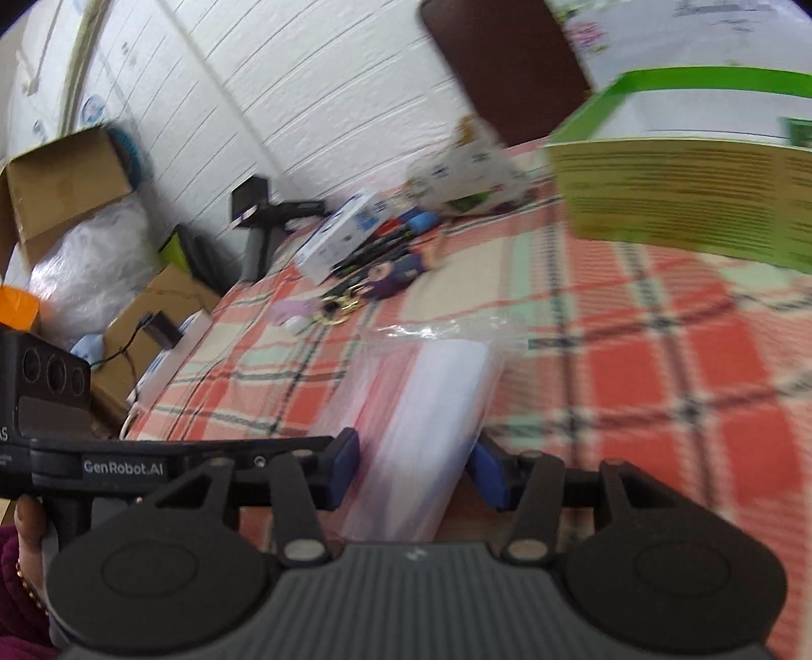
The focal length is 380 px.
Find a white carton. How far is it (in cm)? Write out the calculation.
Location: (365, 211)
Endpoints: (301, 273), (380, 197)
Span in the image = √((380 - 301)² + (273 - 197)²) = 110 px
Physical span ≈ 11.5 cm
Depth = focal length · physical span / span in the image = 380 · 11.5 / 110 = 39.7 cm
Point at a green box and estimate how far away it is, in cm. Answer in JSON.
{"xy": [680, 157], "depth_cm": 13.1}
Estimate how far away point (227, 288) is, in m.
0.811
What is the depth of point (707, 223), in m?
0.146
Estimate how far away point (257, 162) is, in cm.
61.9
